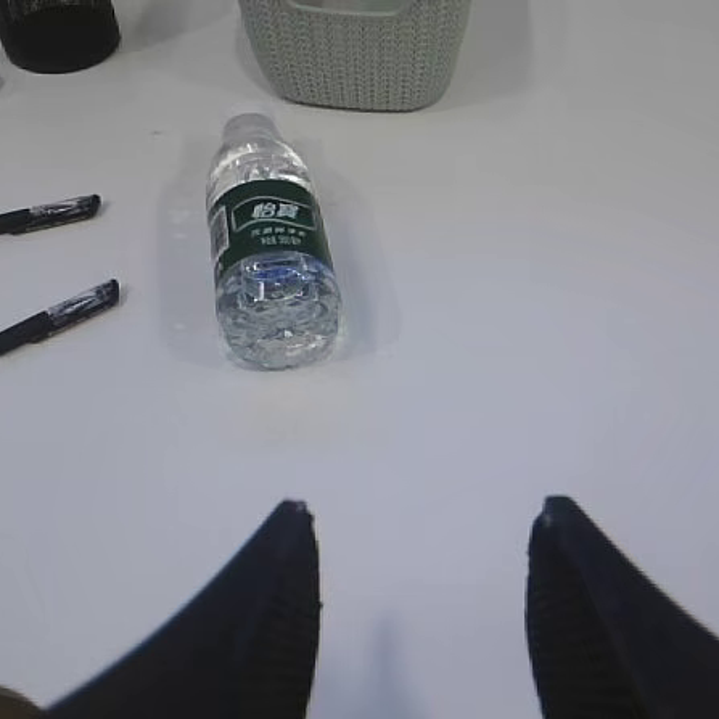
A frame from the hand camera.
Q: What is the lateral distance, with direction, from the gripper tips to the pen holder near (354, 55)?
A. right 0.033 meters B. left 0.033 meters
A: B
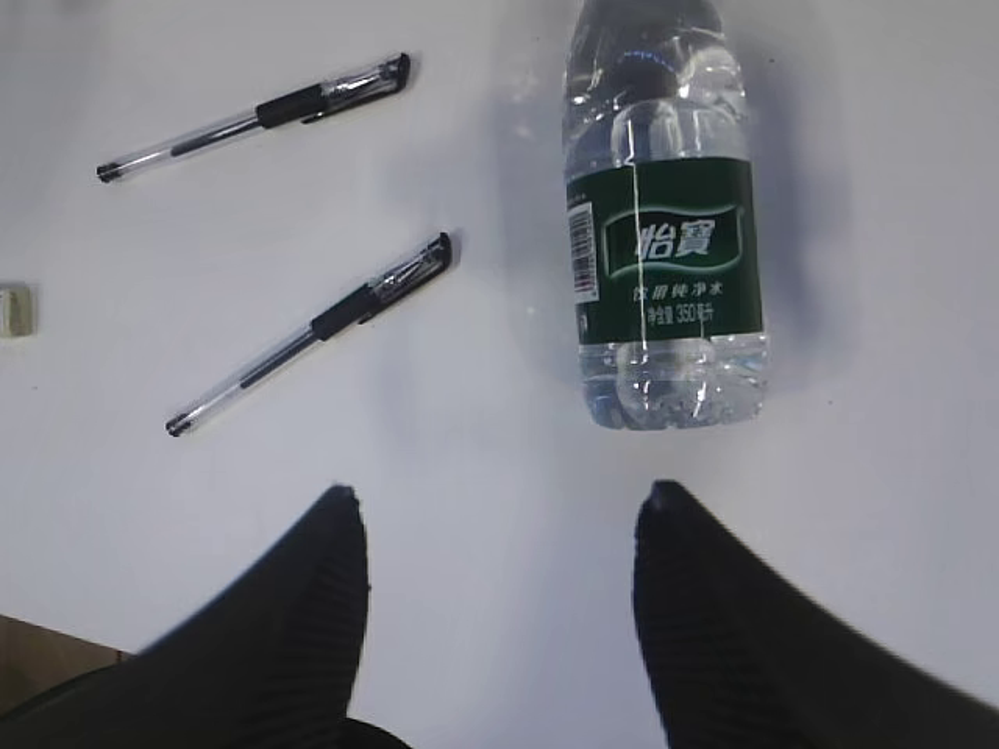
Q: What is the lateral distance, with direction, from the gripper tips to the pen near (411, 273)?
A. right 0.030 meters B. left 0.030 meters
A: B
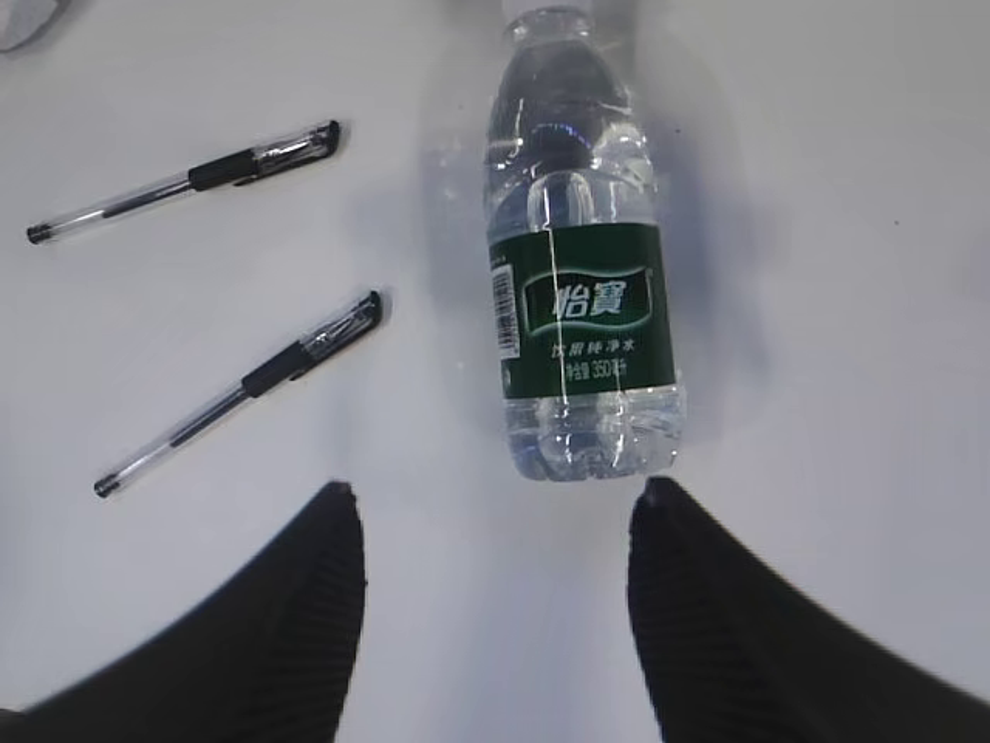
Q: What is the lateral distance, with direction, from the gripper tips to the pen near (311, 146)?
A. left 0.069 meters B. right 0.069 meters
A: A
